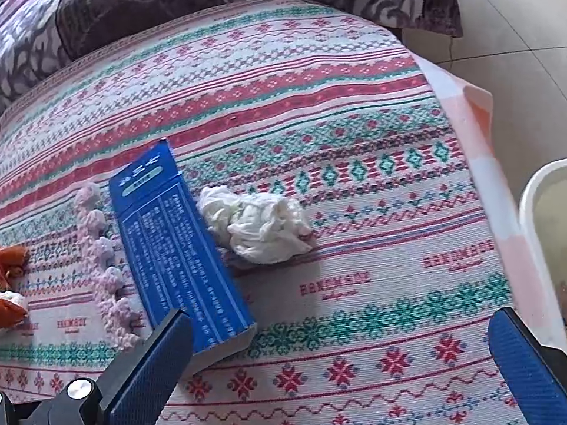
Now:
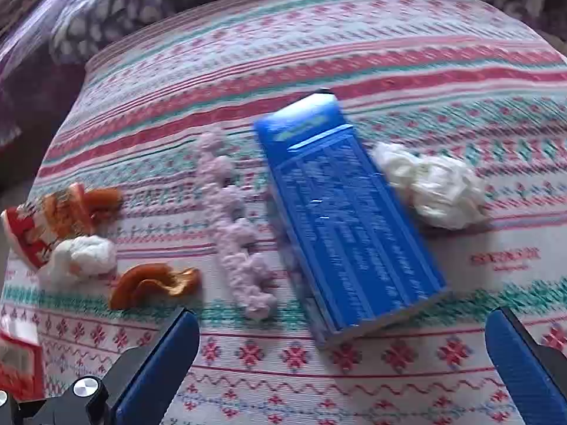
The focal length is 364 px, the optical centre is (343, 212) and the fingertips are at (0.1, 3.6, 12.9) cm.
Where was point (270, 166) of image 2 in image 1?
[118, 220]
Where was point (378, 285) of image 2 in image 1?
[197, 325]
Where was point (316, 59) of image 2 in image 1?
[172, 103]
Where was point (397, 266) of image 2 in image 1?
[211, 306]
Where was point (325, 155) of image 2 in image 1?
[158, 206]
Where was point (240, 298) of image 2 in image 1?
[112, 339]
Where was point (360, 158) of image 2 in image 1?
[184, 205]
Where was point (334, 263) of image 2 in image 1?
[163, 307]
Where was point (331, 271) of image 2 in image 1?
[161, 314]
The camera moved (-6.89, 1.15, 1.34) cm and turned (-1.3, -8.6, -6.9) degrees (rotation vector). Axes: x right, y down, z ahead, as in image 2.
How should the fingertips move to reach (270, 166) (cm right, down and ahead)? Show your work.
Same point in image 1: (118, 220)
Lens distortion: too large to triangulate
Depth ≈ 20.4 cm
Right of the camera = (x − centre x) × depth ÷ focal length = (270 − 343) × 20.4 ÷ 364 = -4.1 cm
Down from the camera = (y − centre y) × depth ÷ focal length = (166 − 212) × 20.4 ÷ 364 = -2.6 cm
From the fingertips = (right, down, depth) − fingertips = (-4.1, -2.6, 20.4) − (0.1, 3.6, 12.9) = (-4.2, -6.2, 7.5) cm
Is that point where the fingertips would close? no
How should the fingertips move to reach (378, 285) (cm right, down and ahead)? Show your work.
Same point in image 1: (197, 325)
Lens distortion: too large to triangulate
Depth ≈ 16.0 cm
Right of the camera = (x − centre x) × depth ÷ focal length = (378 − 343) × 16.0 ÷ 364 = 1.5 cm
Down from the camera = (y − centre y) × depth ÷ focal length = (285 − 212) × 16.0 ÷ 364 = 3.2 cm
From the fingertips = (right, down, depth) − fingertips = (1.5, 3.2, 16.0) − (0.1, 3.6, 12.9) = (1.4, -0.4, 3.1) cm
Is that point where the fingertips would close? no
